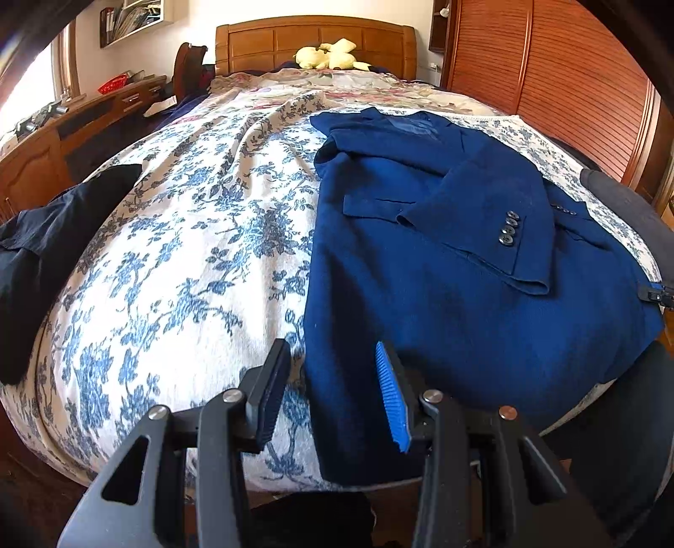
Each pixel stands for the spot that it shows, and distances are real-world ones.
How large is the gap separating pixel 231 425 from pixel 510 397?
0.436 feet

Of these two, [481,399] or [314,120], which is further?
[314,120]

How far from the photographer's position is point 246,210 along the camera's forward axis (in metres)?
0.245

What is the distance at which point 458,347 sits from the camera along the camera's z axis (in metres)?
0.126

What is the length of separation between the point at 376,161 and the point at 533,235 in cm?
20.9

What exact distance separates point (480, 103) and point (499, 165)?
0.714 m

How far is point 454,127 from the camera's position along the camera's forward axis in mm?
483

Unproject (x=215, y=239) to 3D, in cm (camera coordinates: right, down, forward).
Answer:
(-9.9, -3.4, 19.7)

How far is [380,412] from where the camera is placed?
4.09 inches

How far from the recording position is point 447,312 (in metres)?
0.141

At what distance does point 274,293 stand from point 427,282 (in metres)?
0.094

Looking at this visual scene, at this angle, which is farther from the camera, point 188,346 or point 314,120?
point 314,120

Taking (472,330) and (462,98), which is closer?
(472,330)

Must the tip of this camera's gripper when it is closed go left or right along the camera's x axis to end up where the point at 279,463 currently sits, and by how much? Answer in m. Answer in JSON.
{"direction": "left", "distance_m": 0.026}

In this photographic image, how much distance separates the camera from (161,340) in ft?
0.402

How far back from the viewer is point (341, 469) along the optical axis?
8.6 centimetres

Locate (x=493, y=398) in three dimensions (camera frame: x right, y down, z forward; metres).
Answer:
(0.082, 0.061, 0.106)

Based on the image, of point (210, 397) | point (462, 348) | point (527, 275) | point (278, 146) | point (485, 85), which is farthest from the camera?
point (485, 85)

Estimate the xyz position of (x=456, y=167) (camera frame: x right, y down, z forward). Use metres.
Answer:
(0.159, -0.149, 0.290)

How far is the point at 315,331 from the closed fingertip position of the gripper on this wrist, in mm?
14

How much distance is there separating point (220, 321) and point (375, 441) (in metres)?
0.100

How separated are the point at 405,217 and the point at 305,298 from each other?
106 millimetres

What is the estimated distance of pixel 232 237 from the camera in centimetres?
20.4

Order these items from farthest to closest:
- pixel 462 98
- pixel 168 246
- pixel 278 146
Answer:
pixel 462 98
pixel 278 146
pixel 168 246

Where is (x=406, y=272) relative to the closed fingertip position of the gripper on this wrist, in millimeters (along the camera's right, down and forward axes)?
(45, -40, 30)

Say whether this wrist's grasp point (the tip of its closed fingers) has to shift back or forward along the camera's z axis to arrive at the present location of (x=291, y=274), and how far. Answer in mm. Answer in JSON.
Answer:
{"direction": "forward", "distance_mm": 35}

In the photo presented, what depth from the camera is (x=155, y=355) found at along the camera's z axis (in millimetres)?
116
